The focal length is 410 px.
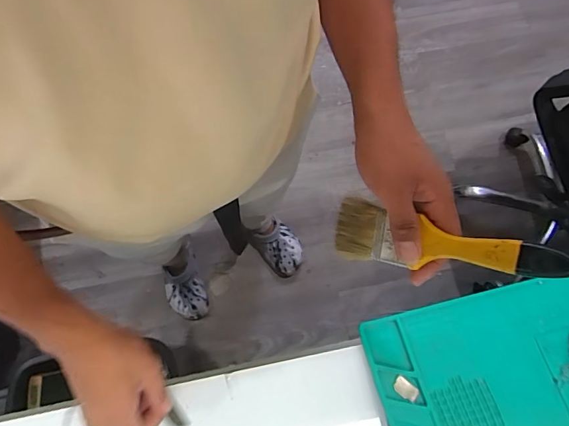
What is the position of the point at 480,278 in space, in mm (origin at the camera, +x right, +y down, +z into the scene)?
(567, 190, 1252)

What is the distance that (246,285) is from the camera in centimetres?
127.9

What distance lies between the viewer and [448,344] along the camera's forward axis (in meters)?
0.48

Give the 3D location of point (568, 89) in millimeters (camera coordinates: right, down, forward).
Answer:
(575, -254, 870)

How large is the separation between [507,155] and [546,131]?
52.0 cm

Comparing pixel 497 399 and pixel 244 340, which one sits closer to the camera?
pixel 497 399

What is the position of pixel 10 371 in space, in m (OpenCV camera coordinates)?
(-0.742, 0.428, 1.099)

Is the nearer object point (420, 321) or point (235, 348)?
point (420, 321)

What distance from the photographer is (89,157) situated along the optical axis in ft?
0.68

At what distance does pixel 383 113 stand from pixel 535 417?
1.188 feet

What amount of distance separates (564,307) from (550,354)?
5.8 centimetres

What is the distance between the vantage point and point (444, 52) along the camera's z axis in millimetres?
1592

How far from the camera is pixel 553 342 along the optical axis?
1.607 feet

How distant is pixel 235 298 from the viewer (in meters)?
1.25

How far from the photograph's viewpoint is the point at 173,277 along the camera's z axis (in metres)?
1.18

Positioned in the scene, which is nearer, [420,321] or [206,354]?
[420,321]

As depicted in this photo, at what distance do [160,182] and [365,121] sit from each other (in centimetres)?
18.0

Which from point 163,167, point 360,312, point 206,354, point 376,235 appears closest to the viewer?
point 163,167

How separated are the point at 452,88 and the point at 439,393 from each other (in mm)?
1370

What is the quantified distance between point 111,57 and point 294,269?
3.598 ft

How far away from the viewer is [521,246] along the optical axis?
0.31 meters

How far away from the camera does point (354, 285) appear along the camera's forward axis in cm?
135.8

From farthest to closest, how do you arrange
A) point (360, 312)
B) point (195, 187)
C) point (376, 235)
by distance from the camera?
point (360, 312), point (376, 235), point (195, 187)
